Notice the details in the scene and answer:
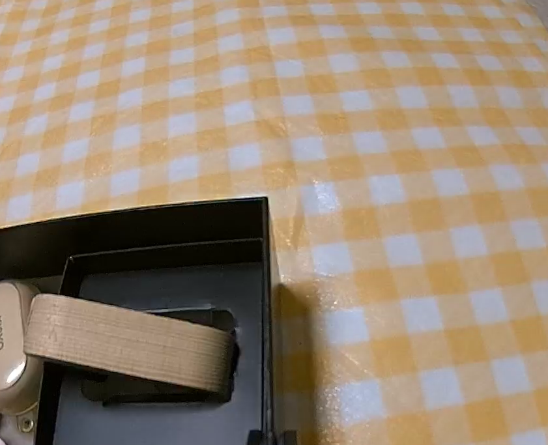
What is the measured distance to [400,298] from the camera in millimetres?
232

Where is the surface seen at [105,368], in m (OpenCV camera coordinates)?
(-0.062, 0.051, 0.161)

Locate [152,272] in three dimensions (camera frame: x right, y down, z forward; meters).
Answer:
(-0.056, 0.022, 0.217)

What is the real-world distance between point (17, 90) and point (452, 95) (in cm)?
34.5

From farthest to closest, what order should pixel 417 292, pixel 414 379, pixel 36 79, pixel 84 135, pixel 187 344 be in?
pixel 36 79 → pixel 84 135 → pixel 417 292 → pixel 414 379 → pixel 187 344

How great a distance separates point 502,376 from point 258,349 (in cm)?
12.0

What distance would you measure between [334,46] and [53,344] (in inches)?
11.31

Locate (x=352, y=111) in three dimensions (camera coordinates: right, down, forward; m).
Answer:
(0.051, -0.075, 0.307)

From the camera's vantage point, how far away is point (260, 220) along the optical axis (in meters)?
0.201

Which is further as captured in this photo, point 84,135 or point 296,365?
point 84,135

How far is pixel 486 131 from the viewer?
293 millimetres

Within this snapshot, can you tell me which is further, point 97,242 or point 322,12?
point 322,12

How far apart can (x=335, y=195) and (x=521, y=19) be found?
0.282m

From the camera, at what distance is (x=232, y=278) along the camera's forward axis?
210mm

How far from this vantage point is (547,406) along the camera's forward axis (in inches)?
7.54

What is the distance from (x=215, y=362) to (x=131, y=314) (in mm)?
37

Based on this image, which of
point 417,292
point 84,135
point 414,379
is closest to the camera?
point 414,379

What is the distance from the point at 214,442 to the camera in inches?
6.68

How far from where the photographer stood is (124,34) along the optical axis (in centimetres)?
38.3

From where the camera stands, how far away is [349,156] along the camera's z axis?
285 mm

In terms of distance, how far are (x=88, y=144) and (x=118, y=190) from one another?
0.055 m

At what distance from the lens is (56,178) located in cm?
30.1
